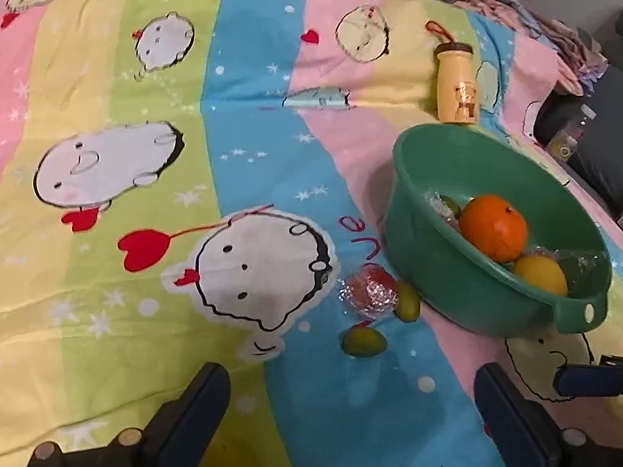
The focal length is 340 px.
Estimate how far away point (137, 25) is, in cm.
26.1
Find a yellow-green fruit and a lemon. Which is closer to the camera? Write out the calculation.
Yellow-green fruit: pixel (362, 341), depth ≈ 20.1 cm
Lemon: pixel (538, 271), depth ≈ 24.0 cm
Comparison: 20.1 < 24.0
Closer: yellow-green fruit
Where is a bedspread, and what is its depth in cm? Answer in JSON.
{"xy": [156, 173], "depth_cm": 25.9}
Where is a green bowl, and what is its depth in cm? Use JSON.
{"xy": [461, 163], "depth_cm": 31.6}
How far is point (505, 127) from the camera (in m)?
0.644
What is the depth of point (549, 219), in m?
0.305
